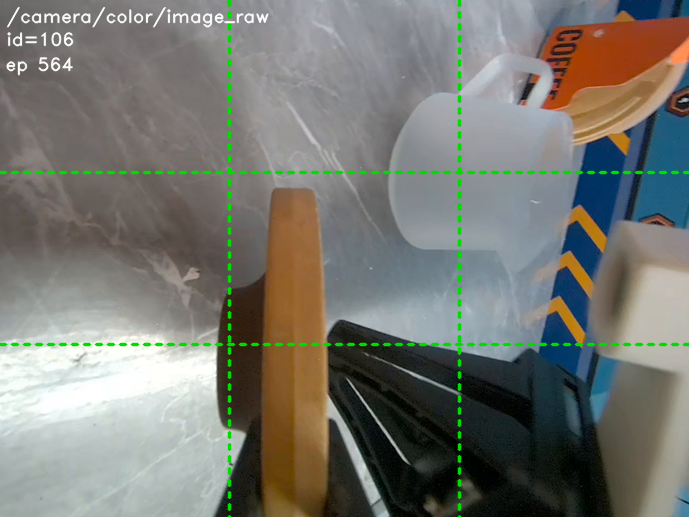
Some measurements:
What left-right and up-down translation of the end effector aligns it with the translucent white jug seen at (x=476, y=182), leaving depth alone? right by 10.8 cm, then up by 2.1 cm
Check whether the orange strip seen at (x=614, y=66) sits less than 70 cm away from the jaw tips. yes
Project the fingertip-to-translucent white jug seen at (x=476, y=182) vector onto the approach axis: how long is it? 13.3 cm
